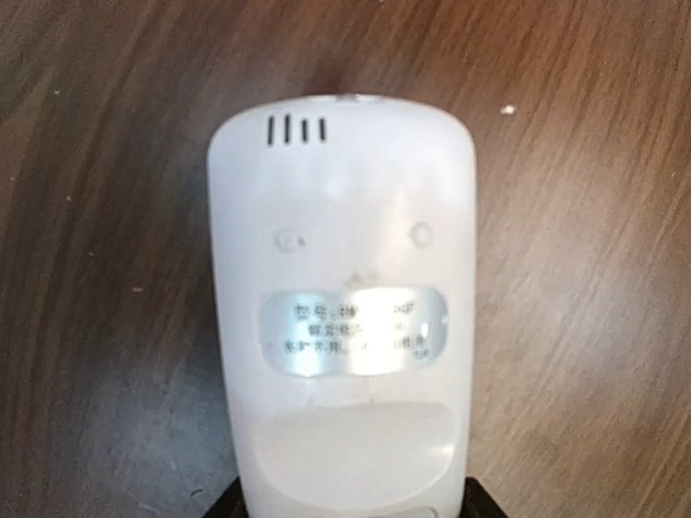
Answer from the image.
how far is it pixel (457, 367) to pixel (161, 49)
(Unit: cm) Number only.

9.8

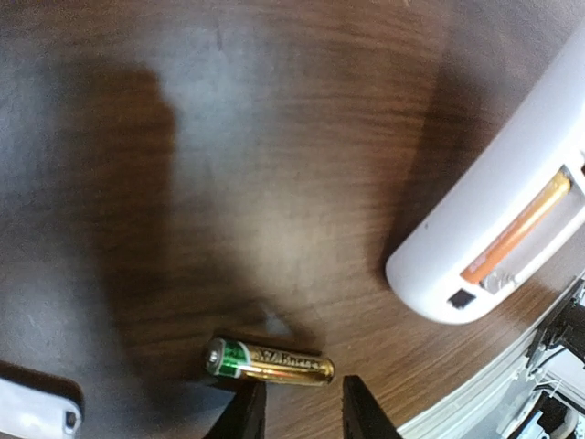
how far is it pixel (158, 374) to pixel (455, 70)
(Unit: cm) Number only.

14.0

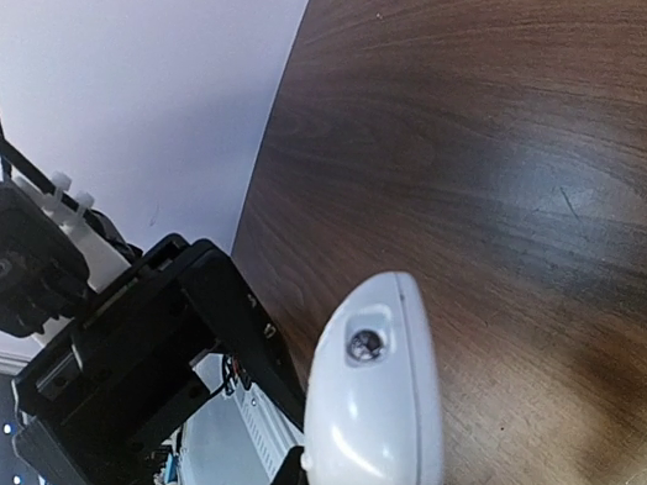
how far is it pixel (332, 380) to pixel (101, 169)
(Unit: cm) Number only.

70.3

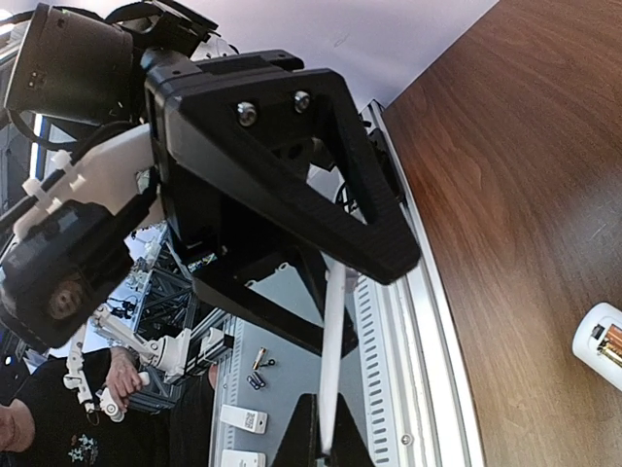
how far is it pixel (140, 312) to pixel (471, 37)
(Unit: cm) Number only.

354.1

